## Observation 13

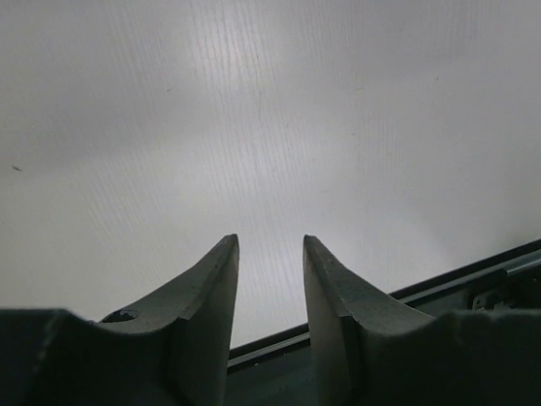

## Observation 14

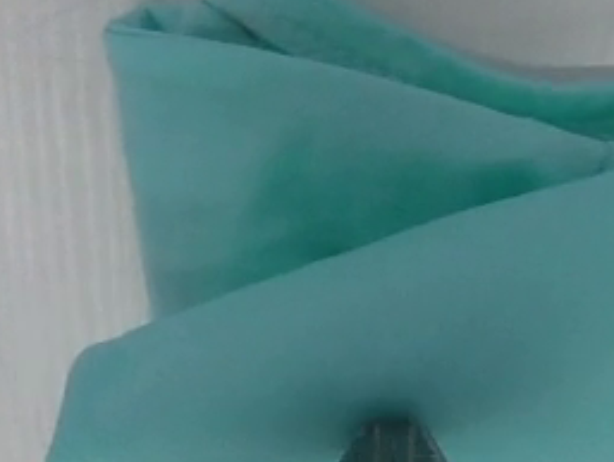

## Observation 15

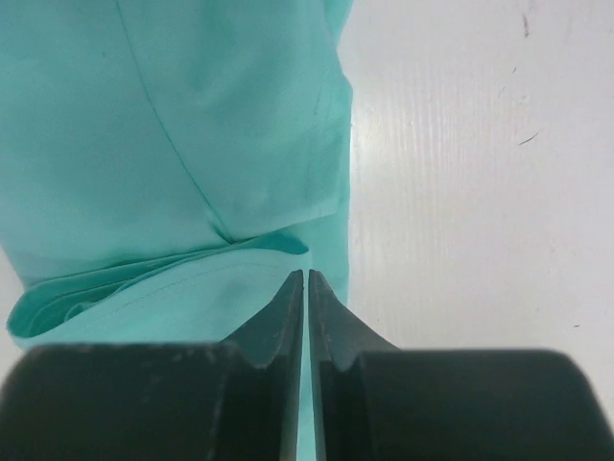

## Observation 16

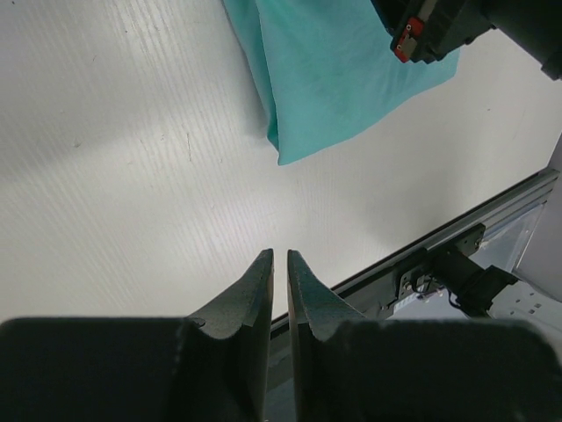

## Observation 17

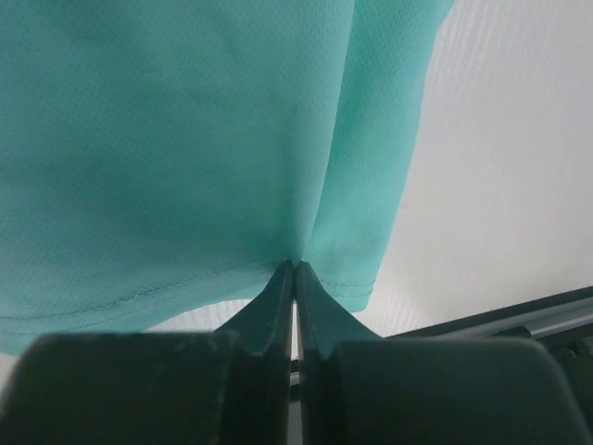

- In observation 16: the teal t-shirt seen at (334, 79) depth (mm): 250
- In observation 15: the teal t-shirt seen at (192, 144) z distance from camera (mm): 186
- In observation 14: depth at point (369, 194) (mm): 178
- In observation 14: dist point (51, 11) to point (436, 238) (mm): 99
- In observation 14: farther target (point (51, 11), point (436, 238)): point (51, 11)
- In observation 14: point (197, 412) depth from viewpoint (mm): 154
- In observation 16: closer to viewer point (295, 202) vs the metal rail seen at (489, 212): point (295, 202)
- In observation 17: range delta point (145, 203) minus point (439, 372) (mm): 90
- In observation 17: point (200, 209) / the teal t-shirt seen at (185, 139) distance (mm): 26
